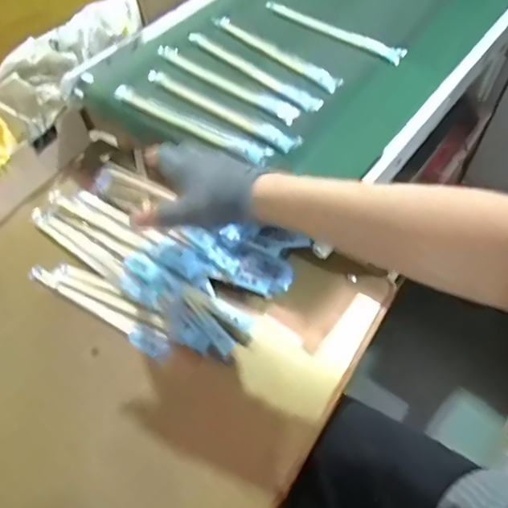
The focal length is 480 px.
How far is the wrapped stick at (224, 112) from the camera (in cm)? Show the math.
Edge pixels: (147, 76), (297, 147)
Physical size ≈ 20.6 cm
Apparent size = sqrt((297 - 147)^2 + (147 - 76)^2) = 166 px
Depth = focal length * physical size / apparent size = 480 * 20.6 / 166 = 59.6 cm
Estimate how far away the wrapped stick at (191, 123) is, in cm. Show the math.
Edge pixels: (115, 90), (266, 159)
Physical size ≈ 20.1 cm
Apparent size = sqrt((266 - 115)^2 + (159 - 90)^2) = 166 px
Depth = focal length * physical size / apparent size = 480 * 20.1 / 166 = 58.1 cm
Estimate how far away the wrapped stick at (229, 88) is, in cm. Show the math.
Edge pixels: (159, 47), (296, 118)
Physical size ≈ 20.4 cm
Apparent size = sqrt((296 - 159)^2 + (118 - 47)^2) = 154 px
Depth = focal length * physical size / apparent size = 480 * 20.4 / 154 = 63.6 cm
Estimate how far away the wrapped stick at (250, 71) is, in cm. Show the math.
Edge pixels: (188, 37), (319, 109)
Physical size ≈ 20.0 cm
Apparent size = sqrt((319 - 188)^2 + (109 - 37)^2) = 149 px
Depth = focal length * physical size / apparent size = 480 * 20.0 / 149 = 64.4 cm
